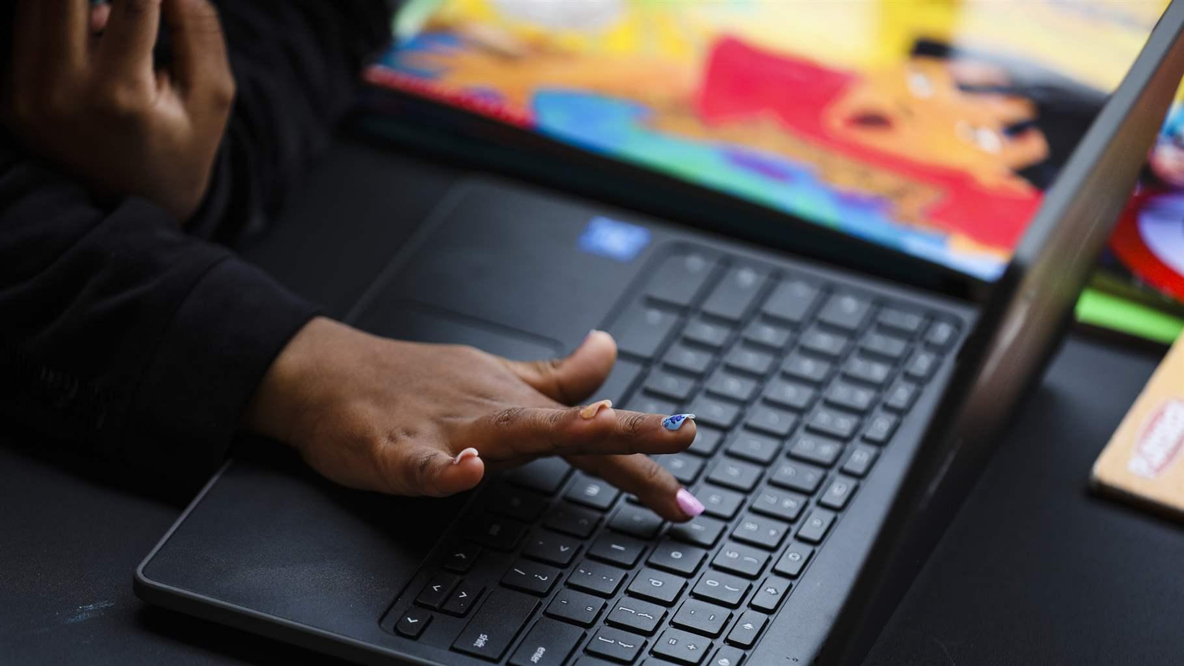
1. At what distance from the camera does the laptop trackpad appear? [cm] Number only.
63.5
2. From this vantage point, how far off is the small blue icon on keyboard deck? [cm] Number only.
67.0
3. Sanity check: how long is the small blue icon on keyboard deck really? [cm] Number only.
2.4
